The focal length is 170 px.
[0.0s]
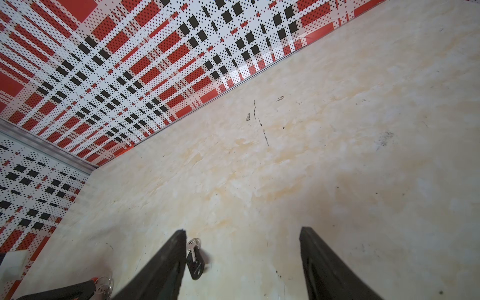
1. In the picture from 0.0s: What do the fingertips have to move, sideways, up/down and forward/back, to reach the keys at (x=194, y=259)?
2.5 in left, 5.5 in down and 3.0 in forward in the hand's frame.
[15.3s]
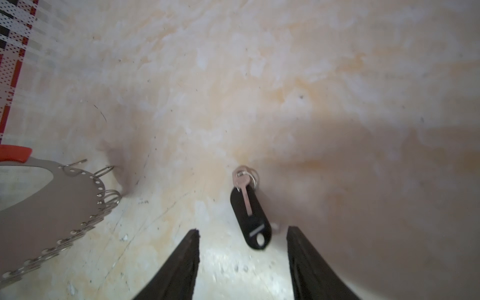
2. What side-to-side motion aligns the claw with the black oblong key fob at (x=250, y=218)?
I'd say 0.3 in right.
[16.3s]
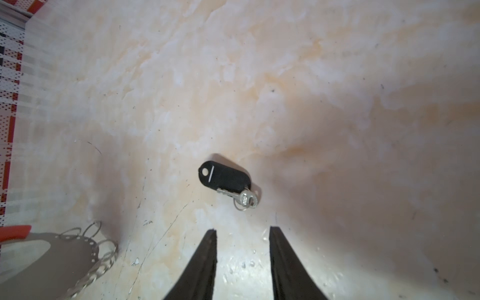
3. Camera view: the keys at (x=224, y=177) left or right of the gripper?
I'm going with left.
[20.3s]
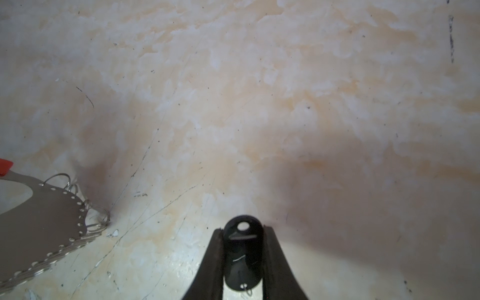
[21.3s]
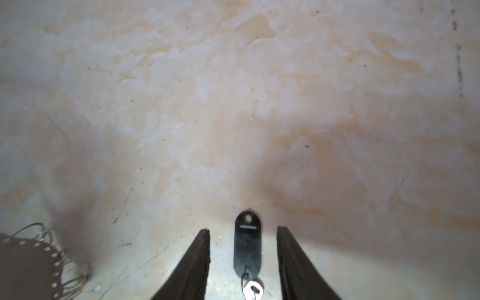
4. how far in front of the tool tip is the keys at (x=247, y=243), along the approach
The keys at (x=247, y=243) is 1.1 in ahead.
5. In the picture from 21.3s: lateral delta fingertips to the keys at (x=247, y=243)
0.2 in right or so.
